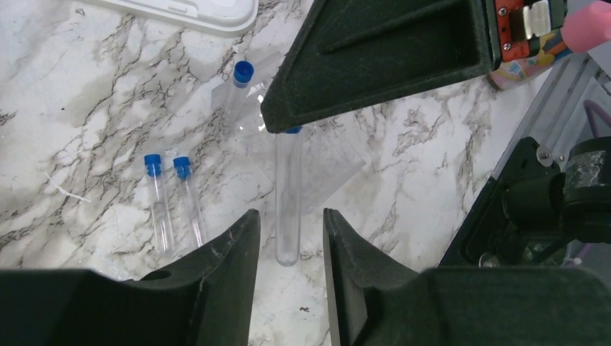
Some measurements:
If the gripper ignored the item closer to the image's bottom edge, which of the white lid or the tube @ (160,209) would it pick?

The white lid

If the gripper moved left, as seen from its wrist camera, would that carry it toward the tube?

Yes

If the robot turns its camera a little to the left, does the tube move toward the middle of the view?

Yes

